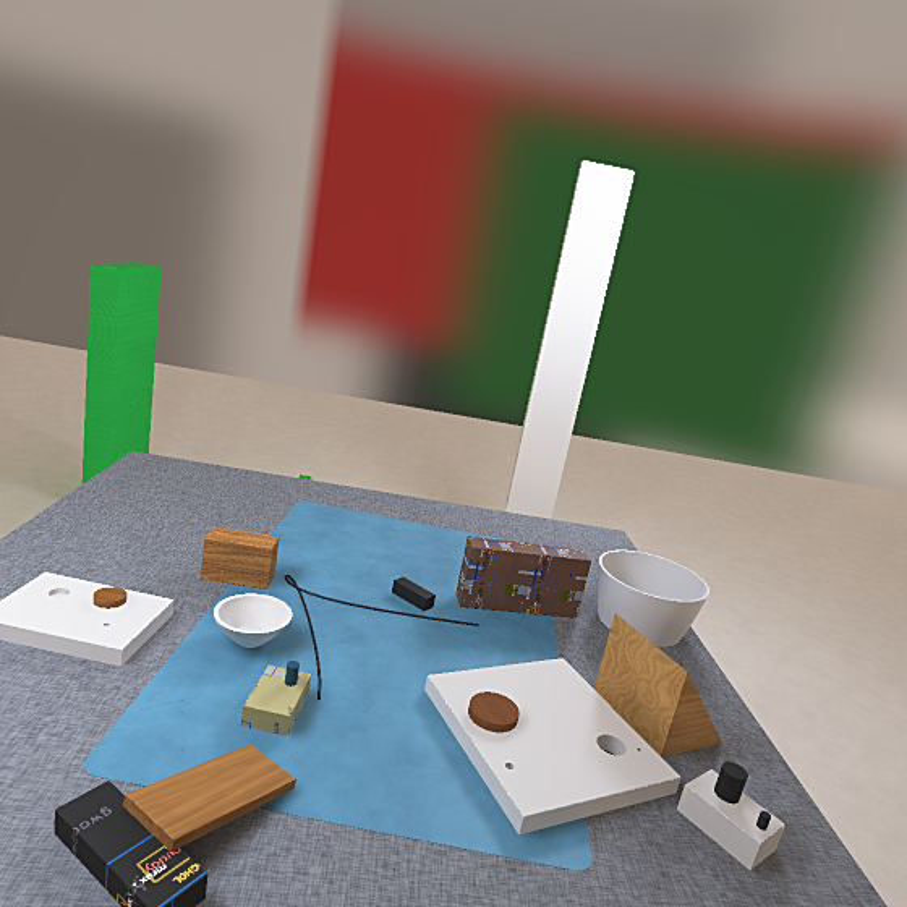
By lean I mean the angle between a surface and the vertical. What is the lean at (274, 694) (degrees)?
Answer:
90°.
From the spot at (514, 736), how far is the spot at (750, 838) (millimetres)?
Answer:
220mm.
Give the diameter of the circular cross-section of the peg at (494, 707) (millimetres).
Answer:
52mm.
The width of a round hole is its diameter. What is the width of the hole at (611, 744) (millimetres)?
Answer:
30mm.
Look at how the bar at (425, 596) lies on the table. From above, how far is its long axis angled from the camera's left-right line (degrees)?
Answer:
39°.
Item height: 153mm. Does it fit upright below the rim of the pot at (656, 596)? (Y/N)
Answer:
N.
